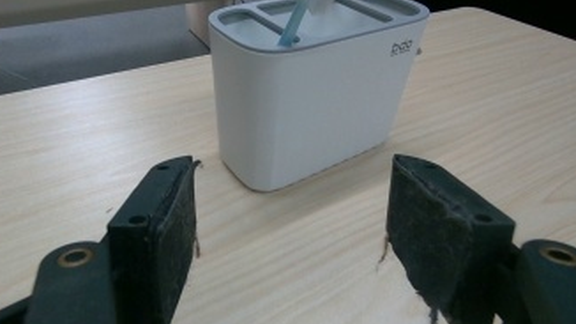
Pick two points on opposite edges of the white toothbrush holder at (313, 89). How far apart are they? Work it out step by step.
Actual span: about 14.0 cm
Opposite edges: (216, 97), (405, 81)
Span in the image = sqrt((405 - 216)^2 + (97 - 81)^2) = 190 px
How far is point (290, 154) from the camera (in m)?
0.26
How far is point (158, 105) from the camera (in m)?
0.37
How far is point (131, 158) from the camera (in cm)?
30.6
